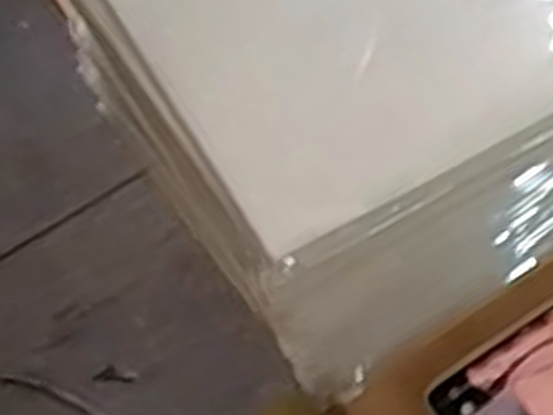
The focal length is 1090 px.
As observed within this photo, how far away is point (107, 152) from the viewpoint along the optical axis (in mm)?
1646

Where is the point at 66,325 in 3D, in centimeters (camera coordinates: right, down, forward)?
(-28.7, 16.2, 156.8)

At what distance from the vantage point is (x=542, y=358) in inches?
22.80

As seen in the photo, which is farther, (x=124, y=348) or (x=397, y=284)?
(x=124, y=348)

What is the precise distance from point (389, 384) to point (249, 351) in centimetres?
96.5

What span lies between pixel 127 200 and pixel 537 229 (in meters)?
1.10

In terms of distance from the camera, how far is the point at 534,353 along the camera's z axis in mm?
582

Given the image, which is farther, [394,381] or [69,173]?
[69,173]

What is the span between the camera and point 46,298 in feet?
5.23

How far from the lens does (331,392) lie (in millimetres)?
581

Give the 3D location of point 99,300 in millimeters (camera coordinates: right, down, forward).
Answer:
(-243, 129, 1571)

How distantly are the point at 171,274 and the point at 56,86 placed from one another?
0.55 m

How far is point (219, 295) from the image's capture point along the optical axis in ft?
5.05

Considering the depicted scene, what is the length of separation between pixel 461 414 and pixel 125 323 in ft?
3.42

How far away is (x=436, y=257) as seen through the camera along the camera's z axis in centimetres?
50.7

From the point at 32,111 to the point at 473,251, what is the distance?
158.6 centimetres

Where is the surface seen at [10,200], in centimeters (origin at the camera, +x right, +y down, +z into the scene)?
(-37.9, -1.2, 163.9)

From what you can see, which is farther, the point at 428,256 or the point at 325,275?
the point at 428,256

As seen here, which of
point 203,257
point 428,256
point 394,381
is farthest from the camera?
point 203,257

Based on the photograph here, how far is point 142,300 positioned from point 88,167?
22.3cm

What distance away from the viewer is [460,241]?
50.8 centimetres

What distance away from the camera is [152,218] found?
1602 millimetres

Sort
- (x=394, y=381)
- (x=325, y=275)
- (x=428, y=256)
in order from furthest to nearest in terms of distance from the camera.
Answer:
(x=394, y=381)
(x=428, y=256)
(x=325, y=275)
